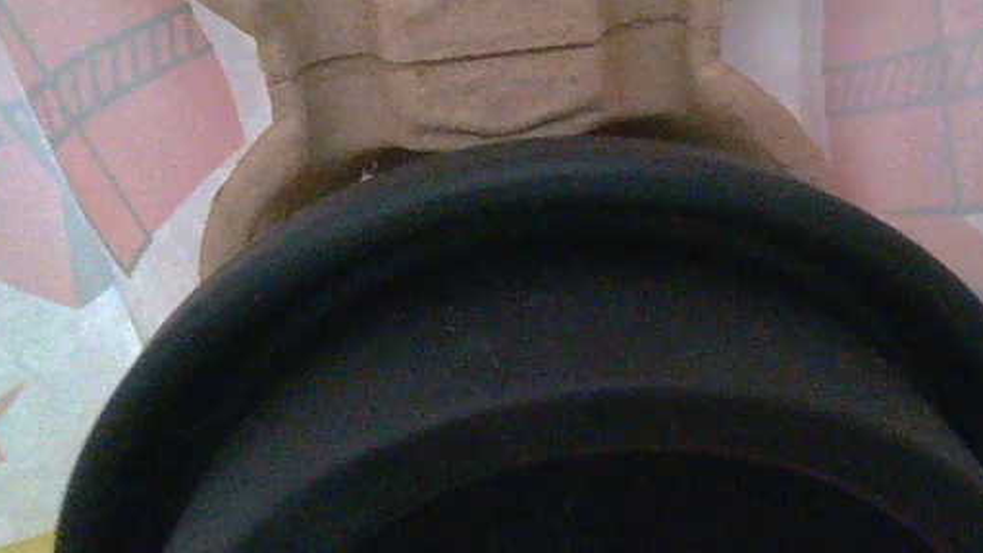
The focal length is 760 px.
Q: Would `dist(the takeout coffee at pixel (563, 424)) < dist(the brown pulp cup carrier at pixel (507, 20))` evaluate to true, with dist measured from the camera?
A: yes
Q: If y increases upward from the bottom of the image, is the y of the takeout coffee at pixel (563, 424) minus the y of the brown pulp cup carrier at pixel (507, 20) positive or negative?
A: negative
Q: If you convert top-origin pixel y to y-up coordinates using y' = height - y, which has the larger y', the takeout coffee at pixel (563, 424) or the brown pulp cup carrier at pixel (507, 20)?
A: the brown pulp cup carrier
